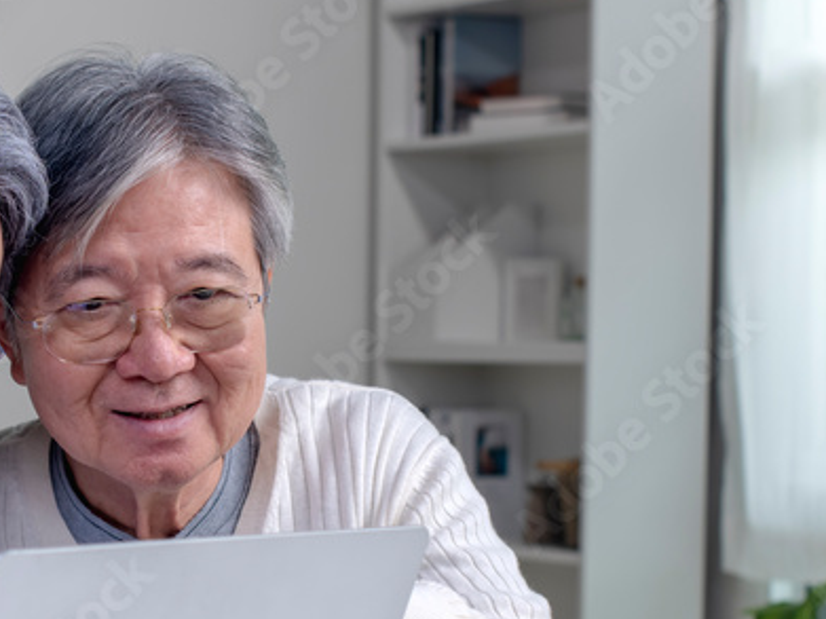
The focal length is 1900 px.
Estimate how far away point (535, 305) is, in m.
4.445
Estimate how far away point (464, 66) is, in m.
4.562
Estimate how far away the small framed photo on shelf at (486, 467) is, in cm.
455.1
